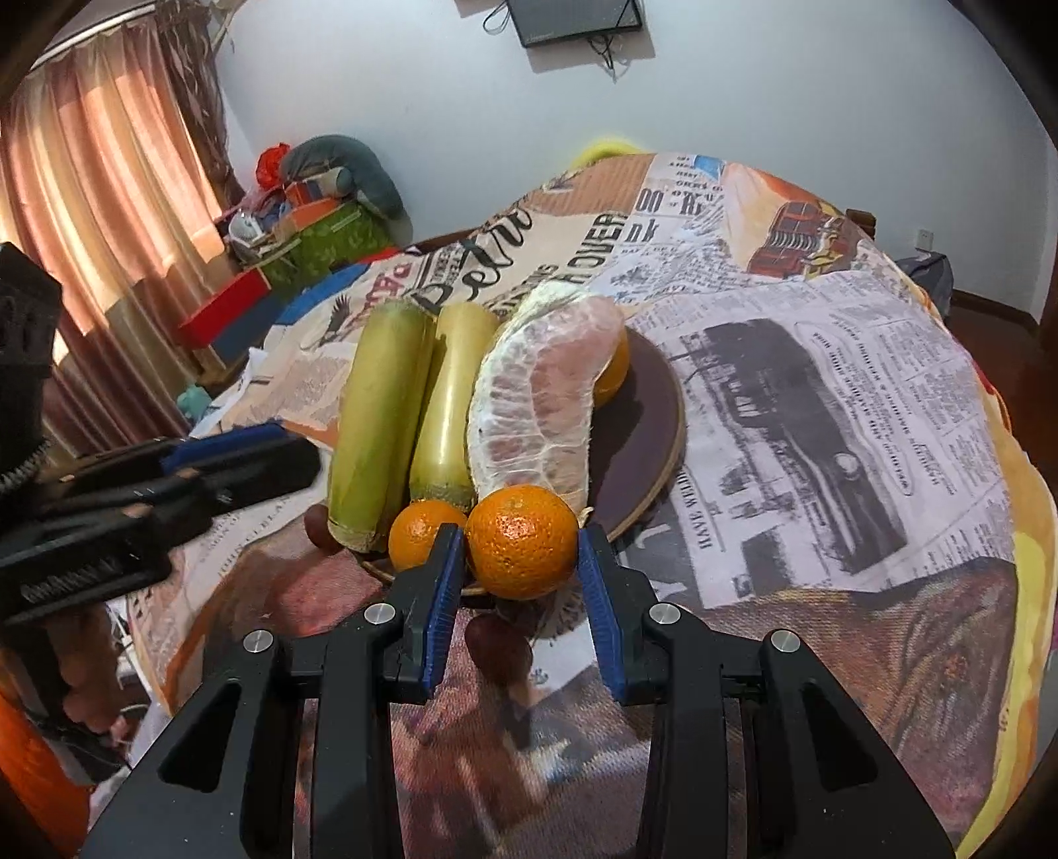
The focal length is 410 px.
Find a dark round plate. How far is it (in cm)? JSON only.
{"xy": [650, 449], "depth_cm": 17.0}
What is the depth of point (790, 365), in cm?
19.1
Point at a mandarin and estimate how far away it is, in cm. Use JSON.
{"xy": [524, 542], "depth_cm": 11.2}
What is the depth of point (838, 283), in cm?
24.6
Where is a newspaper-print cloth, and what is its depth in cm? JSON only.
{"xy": [826, 410], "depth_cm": 16.8}
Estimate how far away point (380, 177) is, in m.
1.339
